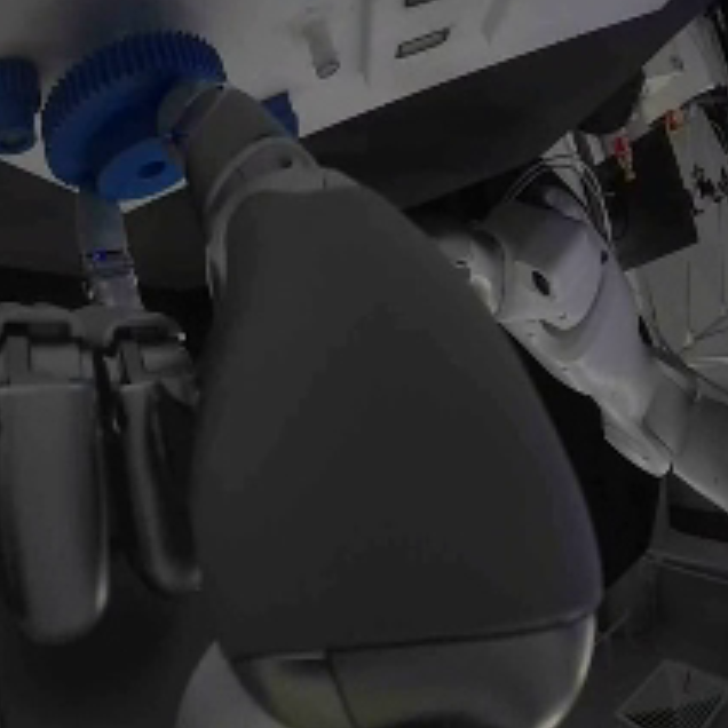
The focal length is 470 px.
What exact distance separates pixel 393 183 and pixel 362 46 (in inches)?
12.07

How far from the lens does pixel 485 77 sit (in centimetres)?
27.9

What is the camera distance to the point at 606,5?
22.1cm

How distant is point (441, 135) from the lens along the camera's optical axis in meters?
0.374

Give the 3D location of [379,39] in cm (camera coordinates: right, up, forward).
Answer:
(1.2, 10.5, 17.2)

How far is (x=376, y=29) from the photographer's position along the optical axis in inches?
6.44

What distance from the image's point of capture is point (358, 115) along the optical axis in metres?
0.271

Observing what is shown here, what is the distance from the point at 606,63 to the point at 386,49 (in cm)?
25.9

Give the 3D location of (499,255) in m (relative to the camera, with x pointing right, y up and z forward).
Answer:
(0.111, 0.065, 0.369)

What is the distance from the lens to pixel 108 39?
11.5 cm

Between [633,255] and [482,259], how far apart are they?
4.748 feet

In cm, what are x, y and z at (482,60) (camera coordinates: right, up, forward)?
(7.7, 13.6, 24.7)

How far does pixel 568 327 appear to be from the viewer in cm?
38.9

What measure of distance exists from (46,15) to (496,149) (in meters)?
0.482

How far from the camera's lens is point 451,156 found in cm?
45.7

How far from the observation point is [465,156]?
1.583 ft
